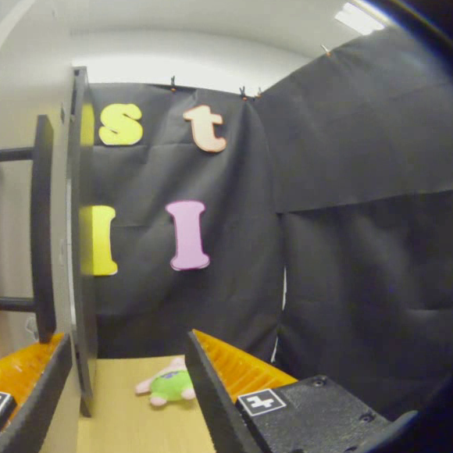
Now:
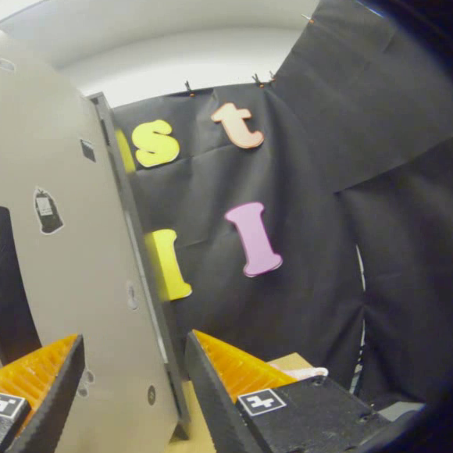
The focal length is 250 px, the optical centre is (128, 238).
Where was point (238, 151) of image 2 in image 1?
[197, 152]
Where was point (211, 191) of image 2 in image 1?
[159, 181]
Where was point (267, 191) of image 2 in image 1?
[213, 195]
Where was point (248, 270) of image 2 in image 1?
[175, 263]
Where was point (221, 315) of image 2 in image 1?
[140, 299]
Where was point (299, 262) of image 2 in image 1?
[226, 268]
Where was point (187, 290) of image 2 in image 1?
[113, 269]
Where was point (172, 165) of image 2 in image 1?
[130, 149]
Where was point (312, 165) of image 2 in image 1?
[265, 181]
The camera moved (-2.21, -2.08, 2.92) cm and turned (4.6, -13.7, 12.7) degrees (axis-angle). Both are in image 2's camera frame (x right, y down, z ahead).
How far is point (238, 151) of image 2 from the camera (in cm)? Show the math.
Match in image 1: (197, 152)
Lens distortion: too large to triangulate
Depth ~ 97.7 cm
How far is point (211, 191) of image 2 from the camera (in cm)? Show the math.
Match in image 1: (159, 181)
Lens distortion: too large to triangulate
Depth ~ 100.8 cm
